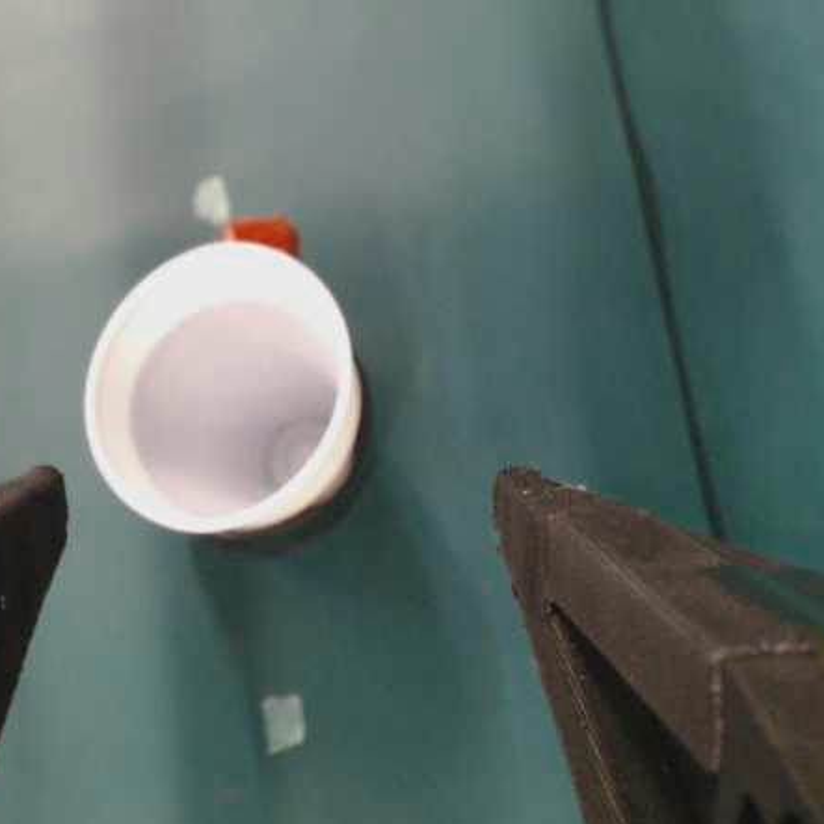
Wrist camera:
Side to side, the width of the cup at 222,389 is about 7.6 cm.
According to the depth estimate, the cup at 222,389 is 36.5 cm from the camera.
